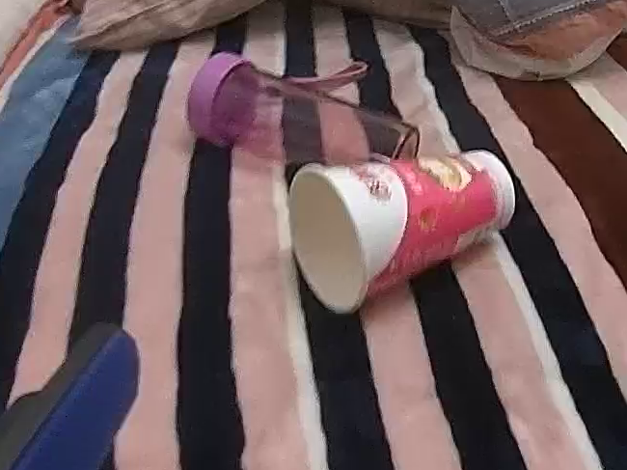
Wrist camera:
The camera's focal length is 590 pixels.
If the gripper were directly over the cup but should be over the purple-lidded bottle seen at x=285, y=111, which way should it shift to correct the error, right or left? left
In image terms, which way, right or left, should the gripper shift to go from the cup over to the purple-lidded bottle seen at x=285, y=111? left
